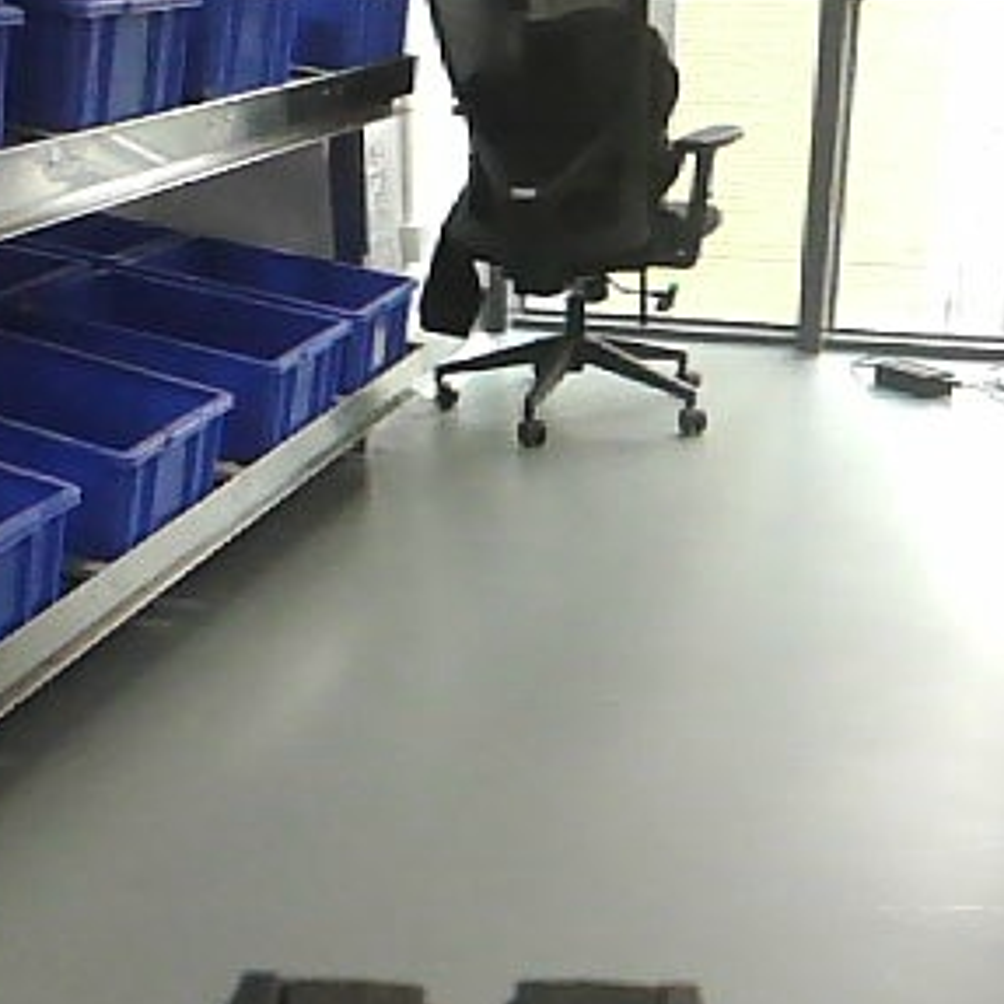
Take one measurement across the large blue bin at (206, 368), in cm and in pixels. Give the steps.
True size ~ 55.0 cm
Edges: (20, 326), (334, 398)
Size in pixels = sqrt((334 - 20)**2 + (398 - 326)**2) = 322 px
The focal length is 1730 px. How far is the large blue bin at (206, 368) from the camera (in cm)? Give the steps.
Depth = focal length * true size / size in pixels = 1730 * 55.0 / 322 = 295.5 cm
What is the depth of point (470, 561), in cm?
298.8
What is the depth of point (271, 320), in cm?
310.2
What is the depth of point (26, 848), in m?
2.100
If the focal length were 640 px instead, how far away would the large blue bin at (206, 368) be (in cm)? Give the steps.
Depth = focal length * true size / size in pixels = 640 * 55.0 / 322 = 109.3 cm
